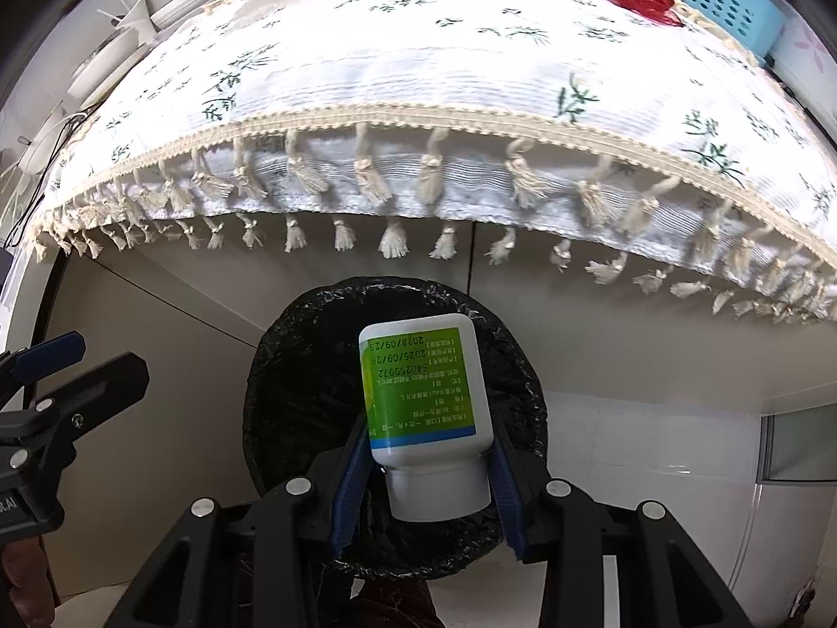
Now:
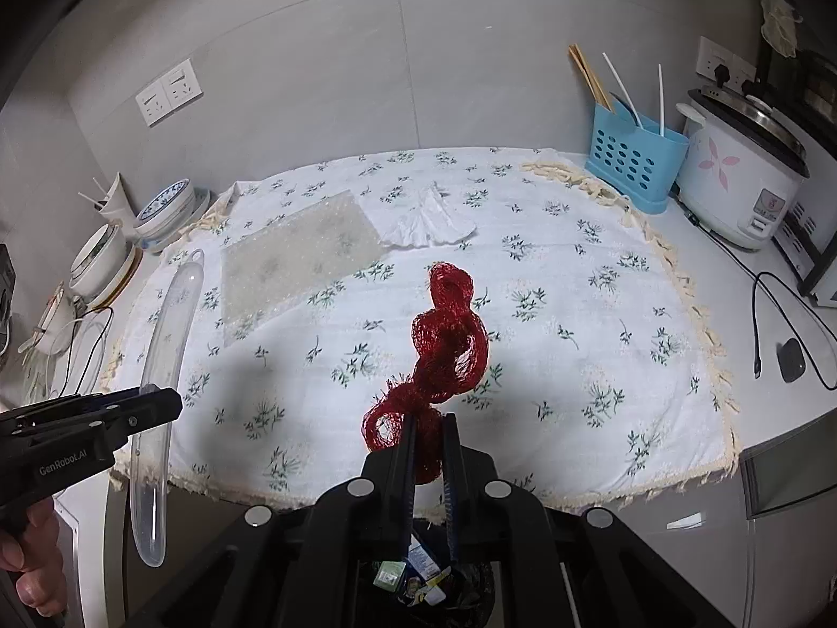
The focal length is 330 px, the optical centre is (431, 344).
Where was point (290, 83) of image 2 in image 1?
out of view
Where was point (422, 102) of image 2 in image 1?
out of view
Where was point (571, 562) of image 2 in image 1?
on the gripper
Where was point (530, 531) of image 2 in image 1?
on the gripper
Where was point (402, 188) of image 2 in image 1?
out of view
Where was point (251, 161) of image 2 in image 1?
out of view
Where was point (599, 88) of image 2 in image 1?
out of view
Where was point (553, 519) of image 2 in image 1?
on the gripper
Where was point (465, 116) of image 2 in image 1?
out of view
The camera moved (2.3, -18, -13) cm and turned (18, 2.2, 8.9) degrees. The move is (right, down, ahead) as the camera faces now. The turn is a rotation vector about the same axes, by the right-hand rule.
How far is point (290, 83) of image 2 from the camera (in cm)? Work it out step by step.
In image 1: out of view, so can't triangulate
Estimated depth ~ 38.7 cm
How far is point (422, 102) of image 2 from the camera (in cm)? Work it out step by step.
In image 1: out of view, so can't triangulate
Estimated depth ~ 44.1 cm
